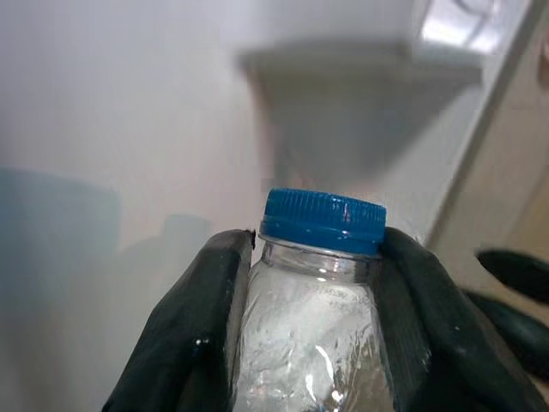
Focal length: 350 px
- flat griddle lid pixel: Not visible.
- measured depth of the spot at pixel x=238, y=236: 3.6 inches.
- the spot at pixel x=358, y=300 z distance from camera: 3.4 inches.
